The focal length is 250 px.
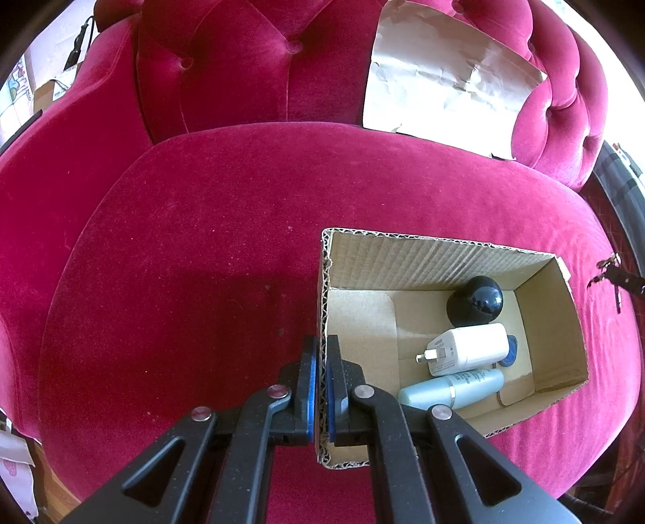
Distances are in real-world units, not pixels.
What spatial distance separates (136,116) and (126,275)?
0.332m

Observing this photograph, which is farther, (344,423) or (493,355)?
(493,355)

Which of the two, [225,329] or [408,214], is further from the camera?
[408,214]

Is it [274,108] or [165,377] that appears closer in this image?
[165,377]

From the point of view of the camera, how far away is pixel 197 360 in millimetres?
156

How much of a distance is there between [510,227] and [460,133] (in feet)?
0.652

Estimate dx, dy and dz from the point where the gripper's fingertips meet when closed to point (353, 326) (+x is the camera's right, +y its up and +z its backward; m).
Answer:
(0.026, 0.001, -0.043)

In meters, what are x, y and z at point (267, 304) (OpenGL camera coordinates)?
(-0.037, -0.019, -0.181)

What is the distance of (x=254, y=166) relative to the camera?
10.46 inches

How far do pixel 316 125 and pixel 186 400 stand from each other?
1.238ft

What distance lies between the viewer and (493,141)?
12.37 inches

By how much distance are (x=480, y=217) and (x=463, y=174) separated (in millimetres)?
83

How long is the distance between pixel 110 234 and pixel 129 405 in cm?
19.6

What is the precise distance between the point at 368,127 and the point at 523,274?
295 millimetres

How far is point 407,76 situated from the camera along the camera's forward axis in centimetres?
26.3

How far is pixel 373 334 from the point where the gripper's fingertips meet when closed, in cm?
5.8

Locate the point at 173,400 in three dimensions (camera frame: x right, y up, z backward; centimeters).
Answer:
(-10.4, -8.7, -14.0)

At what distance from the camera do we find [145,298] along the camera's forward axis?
6.95 inches

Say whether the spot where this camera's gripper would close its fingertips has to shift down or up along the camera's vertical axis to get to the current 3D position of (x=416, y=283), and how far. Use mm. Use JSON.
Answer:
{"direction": "up", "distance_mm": 31}

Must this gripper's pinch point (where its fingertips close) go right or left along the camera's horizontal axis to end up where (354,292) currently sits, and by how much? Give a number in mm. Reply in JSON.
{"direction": "right", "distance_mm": 28}

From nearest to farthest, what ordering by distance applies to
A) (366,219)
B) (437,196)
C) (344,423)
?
(344,423)
(366,219)
(437,196)

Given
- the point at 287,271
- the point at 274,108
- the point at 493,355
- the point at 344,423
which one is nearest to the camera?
the point at 344,423

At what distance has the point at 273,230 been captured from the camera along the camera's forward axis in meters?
0.216

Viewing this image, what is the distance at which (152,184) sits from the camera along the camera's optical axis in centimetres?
25.4

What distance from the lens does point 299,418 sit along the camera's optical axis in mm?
70

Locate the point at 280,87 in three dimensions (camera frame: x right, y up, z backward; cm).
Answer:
(-5.7, 29.8, -29.6)

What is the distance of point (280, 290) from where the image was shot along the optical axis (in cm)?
18.7
